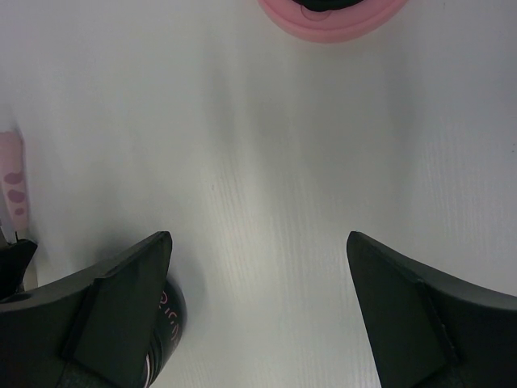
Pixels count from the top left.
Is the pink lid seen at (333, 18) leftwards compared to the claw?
no
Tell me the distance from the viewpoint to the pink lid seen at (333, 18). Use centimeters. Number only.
20.2
